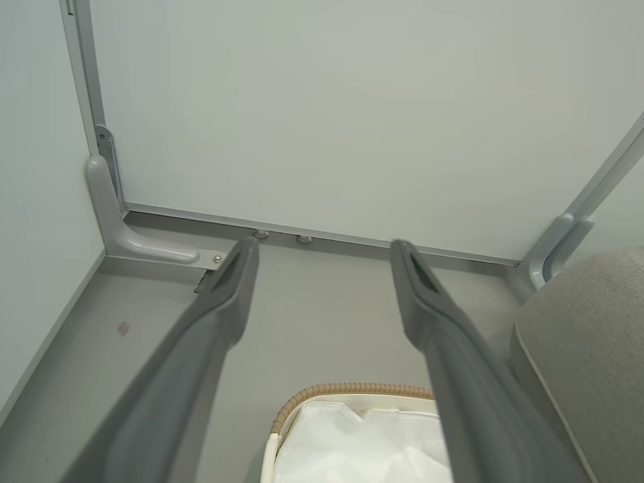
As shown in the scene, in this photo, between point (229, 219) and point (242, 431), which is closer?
point (242, 431)

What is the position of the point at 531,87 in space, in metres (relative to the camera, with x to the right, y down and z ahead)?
(0.362, -0.265, 0.548)

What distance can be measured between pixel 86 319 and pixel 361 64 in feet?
2.03

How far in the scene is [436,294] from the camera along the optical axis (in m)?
0.08

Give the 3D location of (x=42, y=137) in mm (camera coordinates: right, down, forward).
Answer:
(-312, -116, 343)

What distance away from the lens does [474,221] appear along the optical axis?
73.5 centimetres

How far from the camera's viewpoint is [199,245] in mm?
718

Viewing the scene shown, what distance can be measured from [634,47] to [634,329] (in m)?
0.47

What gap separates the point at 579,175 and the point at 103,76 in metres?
0.91

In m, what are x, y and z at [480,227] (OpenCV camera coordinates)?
(0.365, -0.034, 0.750)

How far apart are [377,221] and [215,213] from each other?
13.68 inches

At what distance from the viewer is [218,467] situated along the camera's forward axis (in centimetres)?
43.4

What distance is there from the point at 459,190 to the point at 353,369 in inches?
16.43

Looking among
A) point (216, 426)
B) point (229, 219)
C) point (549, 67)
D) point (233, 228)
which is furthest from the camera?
point (233, 228)

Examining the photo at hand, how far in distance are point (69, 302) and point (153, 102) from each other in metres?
0.34

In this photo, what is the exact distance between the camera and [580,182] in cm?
68.6

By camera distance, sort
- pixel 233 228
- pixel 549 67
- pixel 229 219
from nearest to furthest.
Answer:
pixel 549 67 < pixel 229 219 < pixel 233 228

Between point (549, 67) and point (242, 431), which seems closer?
point (242, 431)

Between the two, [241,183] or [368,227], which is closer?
[241,183]

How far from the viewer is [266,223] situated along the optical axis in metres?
0.70

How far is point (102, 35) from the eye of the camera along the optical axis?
17.64 inches

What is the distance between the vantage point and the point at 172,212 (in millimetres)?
669

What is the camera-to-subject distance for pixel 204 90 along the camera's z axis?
20.23 inches
